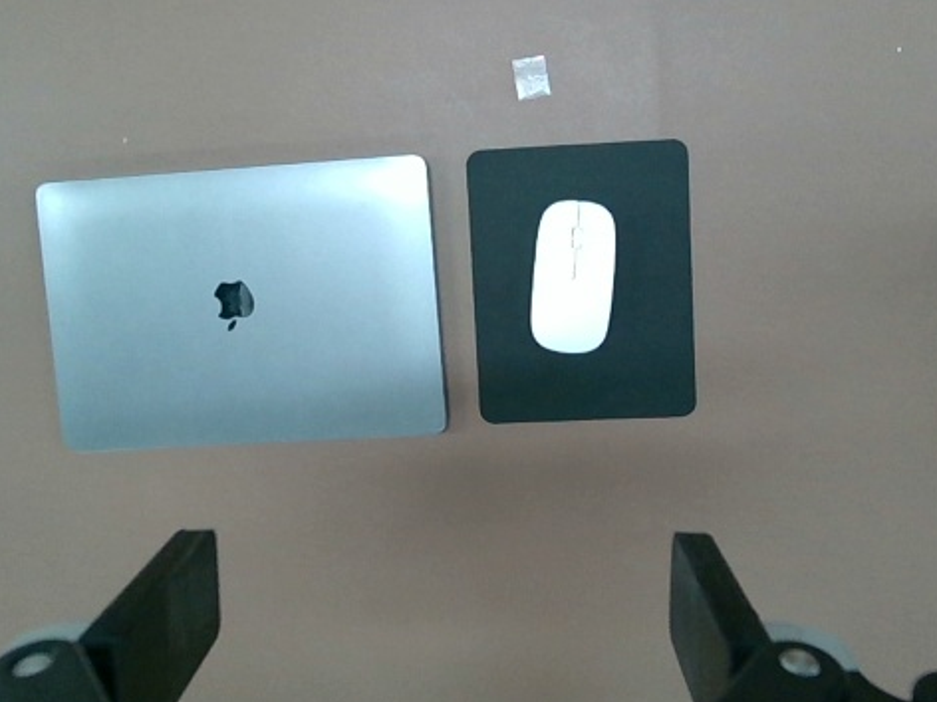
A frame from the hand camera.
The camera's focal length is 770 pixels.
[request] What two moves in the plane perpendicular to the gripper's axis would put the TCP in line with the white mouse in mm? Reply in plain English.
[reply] 68 millimeters to the right and 23 millimeters up, then it's aligned.
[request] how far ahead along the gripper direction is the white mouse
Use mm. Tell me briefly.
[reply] Estimated 402 millimeters.
